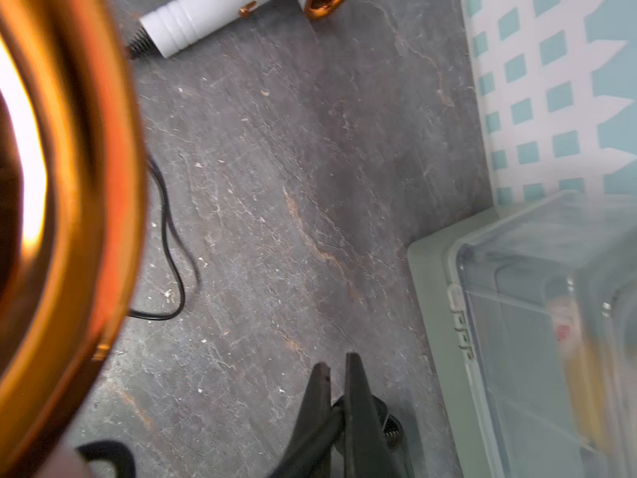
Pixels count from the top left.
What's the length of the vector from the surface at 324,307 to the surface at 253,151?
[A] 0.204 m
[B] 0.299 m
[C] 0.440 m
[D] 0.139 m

[A]

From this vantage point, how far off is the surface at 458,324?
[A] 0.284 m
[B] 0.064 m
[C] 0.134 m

[A]

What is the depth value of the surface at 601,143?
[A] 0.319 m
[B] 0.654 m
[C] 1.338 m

[A]

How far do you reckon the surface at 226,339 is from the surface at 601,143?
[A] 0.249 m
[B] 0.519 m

[B]

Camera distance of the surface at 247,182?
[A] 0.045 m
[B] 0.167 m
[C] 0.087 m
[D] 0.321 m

[D]

